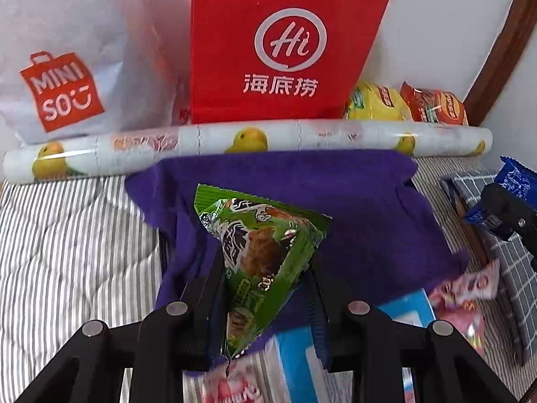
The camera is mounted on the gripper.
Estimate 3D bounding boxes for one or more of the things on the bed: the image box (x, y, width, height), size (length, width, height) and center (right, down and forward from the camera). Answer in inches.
1. white patterned roll: [4, 120, 488, 63], [33.7, 1.9, 2.4], [2.4, -2.7, 14.6] in

